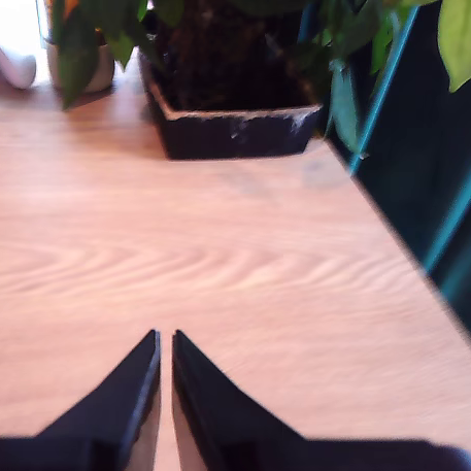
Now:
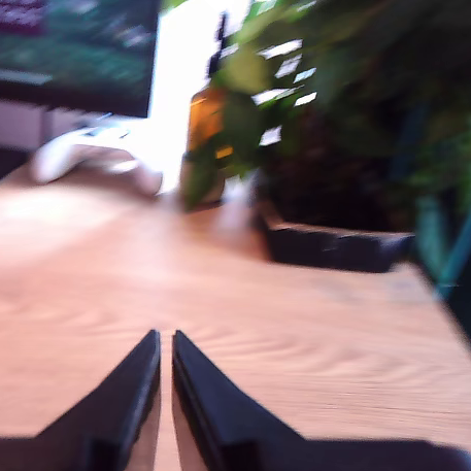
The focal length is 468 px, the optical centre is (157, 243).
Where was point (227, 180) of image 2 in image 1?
[115, 60]
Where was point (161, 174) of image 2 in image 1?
[32, 59]
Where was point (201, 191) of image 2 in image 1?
[79, 79]
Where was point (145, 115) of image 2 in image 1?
out of view
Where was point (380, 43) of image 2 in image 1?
out of view
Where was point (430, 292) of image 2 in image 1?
[346, 168]
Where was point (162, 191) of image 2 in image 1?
[36, 82]
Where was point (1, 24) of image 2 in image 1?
out of view
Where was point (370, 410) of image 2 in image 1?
[290, 321]
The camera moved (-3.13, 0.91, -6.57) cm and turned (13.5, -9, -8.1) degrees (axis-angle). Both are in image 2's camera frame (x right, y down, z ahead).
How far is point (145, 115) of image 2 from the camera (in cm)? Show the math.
Match in image 1: out of view, so can't triangulate
Depth ≈ 40.9 cm
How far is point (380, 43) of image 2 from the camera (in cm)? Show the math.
Match in image 1: out of view, so can't triangulate
Depth ≈ 32.5 cm
